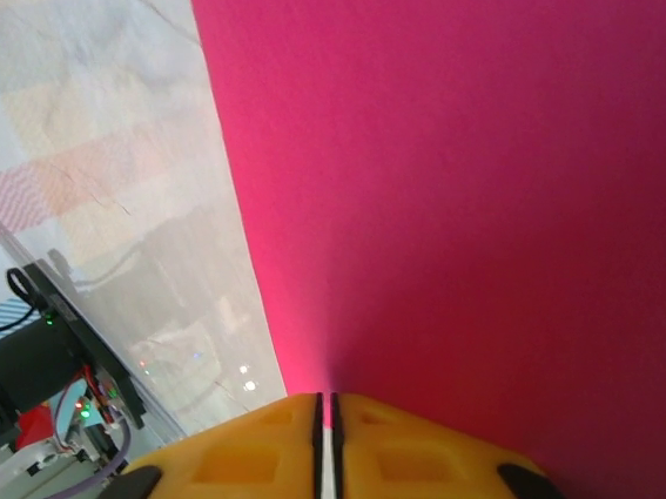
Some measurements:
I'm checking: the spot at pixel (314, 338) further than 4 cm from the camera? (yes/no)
Yes.

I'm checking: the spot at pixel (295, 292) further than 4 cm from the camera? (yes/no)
Yes.

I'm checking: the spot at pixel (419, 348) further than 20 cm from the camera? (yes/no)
No.

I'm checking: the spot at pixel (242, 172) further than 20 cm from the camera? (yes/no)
No.

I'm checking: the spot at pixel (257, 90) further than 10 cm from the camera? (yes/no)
No.

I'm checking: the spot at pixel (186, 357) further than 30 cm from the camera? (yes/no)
No.

